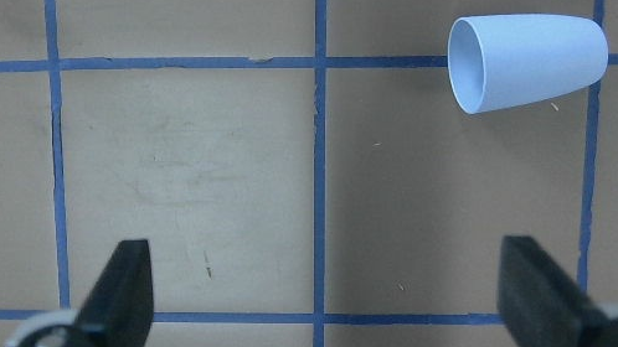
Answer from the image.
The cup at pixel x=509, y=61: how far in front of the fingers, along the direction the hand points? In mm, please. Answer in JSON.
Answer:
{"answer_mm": 286}
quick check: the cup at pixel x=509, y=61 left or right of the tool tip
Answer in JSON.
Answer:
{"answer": "right"}
